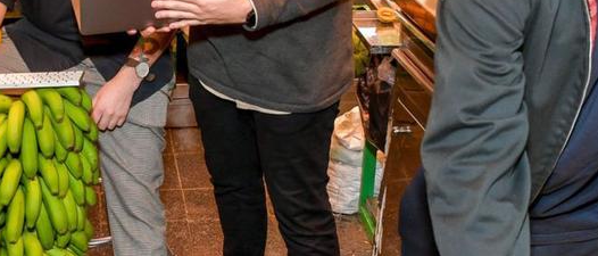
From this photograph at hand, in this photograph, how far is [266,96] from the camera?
299 centimetres

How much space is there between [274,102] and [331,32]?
259 mm

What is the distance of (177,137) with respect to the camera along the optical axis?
17.6 feet

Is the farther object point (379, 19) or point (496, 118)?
point (379, 19)

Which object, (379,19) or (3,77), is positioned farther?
(379,19)

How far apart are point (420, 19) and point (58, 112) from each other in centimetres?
108

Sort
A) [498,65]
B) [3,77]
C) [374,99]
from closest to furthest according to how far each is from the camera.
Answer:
[498,65], [3,77], [374,99]

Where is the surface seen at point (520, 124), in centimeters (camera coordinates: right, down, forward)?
(35, -1, 175)

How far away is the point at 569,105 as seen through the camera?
6.17ft

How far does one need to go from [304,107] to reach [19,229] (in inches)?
34.6

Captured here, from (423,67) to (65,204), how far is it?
44.6 inches

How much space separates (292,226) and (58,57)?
0.89 metres

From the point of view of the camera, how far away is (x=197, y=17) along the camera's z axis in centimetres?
280

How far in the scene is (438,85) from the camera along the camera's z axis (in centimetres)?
180

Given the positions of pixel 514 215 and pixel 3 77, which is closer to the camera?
pixel 514 215

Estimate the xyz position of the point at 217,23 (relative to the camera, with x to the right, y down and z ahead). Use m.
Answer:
(-0.22, -0.28, 2.85)

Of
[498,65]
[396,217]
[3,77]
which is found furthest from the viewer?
[396,217]

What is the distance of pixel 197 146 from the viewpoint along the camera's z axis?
17.2 ft

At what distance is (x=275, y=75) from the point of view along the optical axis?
117 inches

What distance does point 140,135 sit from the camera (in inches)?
128

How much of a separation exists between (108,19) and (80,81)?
0.34 m

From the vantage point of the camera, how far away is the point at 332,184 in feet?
15.0

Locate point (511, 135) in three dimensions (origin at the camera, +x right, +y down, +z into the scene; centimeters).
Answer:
(34, 1, 174)
